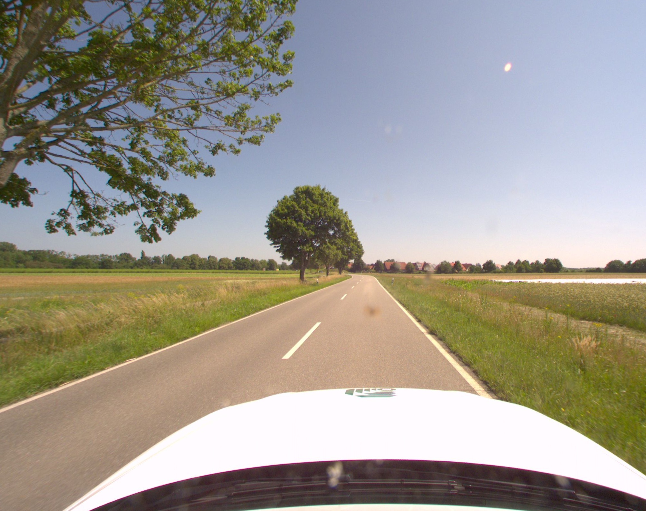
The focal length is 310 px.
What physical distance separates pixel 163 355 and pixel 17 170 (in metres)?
4.64

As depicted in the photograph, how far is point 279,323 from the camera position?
9.60 m

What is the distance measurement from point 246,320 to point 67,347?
4.49m

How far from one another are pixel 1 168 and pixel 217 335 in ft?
17.0

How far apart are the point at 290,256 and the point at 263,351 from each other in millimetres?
28790

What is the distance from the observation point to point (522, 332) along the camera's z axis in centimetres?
633

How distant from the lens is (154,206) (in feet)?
35.6

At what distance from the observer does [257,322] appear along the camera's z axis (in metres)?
10.1

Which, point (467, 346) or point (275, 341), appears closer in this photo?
point (467, 346)

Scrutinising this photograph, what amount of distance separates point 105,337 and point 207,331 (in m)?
2.15

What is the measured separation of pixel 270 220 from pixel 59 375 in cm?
3048

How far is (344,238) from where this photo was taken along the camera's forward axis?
121 feet

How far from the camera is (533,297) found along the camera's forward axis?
1446 centimetres

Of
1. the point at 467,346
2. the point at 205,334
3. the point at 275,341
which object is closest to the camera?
the point at 467,346

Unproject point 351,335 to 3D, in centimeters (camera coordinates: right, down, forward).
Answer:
(72, 190, 737)

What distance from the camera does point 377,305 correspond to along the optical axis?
13.8 meters

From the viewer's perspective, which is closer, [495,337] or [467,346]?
[467,346]

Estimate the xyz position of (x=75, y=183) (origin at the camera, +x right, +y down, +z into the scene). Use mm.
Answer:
(-6897, -1989, 10062)

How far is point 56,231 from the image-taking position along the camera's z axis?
11718 millimetres

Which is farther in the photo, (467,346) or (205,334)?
(205,334)

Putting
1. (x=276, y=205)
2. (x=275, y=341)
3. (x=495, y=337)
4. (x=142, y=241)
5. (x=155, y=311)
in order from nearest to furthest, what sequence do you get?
(x=495, y=337)
(x=275, y=341)
(x=155, y=311)
(x=142, y=241)
(x=276, y=205)

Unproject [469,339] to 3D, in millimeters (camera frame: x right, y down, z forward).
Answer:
(2954, 1664, 5838)

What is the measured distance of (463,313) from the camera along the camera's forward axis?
984cm
